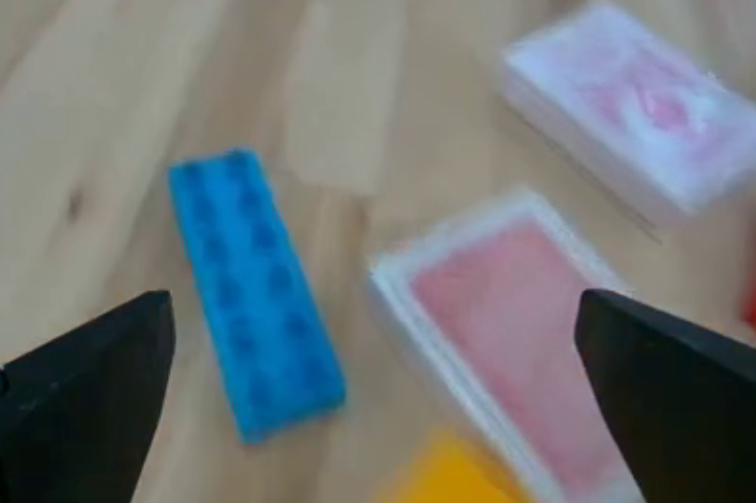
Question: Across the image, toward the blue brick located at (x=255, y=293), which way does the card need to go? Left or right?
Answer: left

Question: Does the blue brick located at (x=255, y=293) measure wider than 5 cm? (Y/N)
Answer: N

